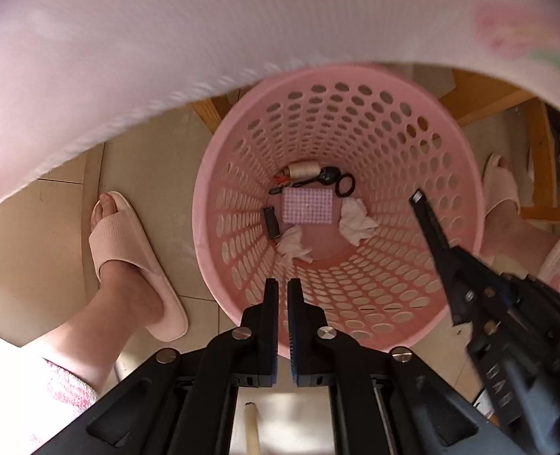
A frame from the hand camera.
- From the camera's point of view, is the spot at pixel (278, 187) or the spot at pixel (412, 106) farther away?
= spot at pixel (278, 187)
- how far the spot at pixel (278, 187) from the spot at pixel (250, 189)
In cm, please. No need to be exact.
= 10
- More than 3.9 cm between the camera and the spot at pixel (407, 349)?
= yes
